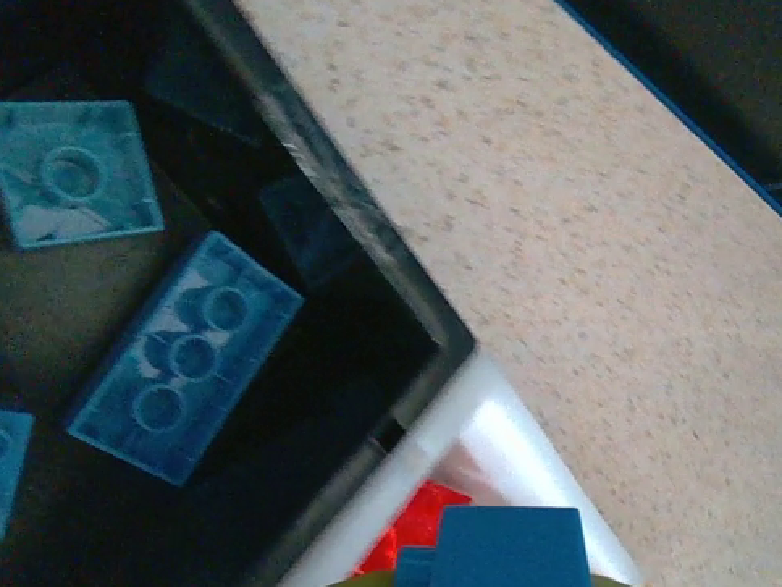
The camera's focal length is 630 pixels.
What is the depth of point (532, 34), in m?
0.27
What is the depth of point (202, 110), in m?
0.14
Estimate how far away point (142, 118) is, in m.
0.16
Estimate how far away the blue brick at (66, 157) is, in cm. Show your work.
Physical size ≈ 3.2 cm
Edges: (59, 102), (78, 241)
Size in pixels = √((78 - 59)² + (241 - 102)²) = 140 px
Distance from the camera = focal length × physical size / size in pixels = 630 × 3.2 / 140 = 14.4 cm
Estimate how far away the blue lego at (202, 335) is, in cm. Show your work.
Physical size ≈ 6.3 cm
Edges: (121, 457), (252, 260)
Size in pixels = √((252 - 121)² + (457 - 260)²) = 237 px
Distance from the camera = focal length × physical size / size in pixels = 630 × 6.3 / 237 = 16.7 cm
